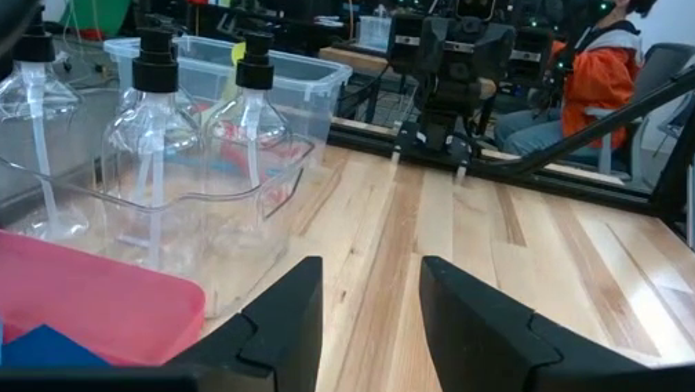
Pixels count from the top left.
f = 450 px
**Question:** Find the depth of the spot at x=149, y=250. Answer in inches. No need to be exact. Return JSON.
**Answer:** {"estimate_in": 13}

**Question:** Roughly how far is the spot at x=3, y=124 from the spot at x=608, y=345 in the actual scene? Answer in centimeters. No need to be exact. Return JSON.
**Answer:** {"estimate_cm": 52}

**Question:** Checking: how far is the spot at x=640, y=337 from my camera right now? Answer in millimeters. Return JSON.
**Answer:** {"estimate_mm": 404}

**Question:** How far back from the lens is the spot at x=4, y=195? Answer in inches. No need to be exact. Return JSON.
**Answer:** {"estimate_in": 14}

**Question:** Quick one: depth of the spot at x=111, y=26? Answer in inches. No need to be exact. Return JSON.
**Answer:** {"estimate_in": 185}

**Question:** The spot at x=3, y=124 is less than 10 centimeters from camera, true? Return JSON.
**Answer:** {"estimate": false}

